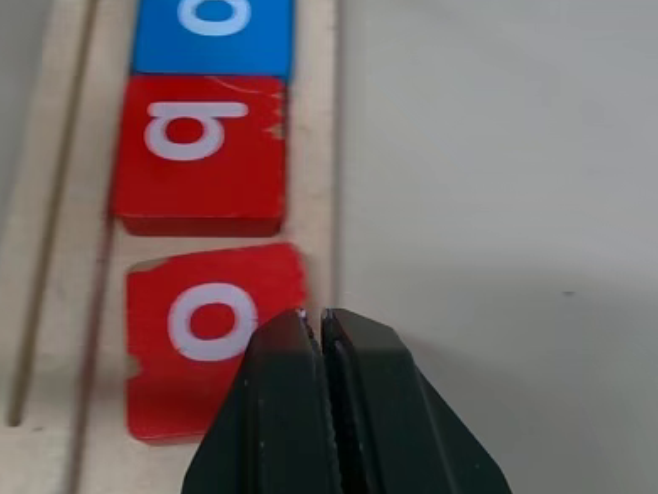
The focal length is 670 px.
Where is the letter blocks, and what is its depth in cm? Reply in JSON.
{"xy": [199, 150], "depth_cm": 12.3}
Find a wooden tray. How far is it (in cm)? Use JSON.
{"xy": [41, 415], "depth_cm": 11.2}
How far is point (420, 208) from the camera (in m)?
0.13
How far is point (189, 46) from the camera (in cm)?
13.3
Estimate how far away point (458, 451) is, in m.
0.07
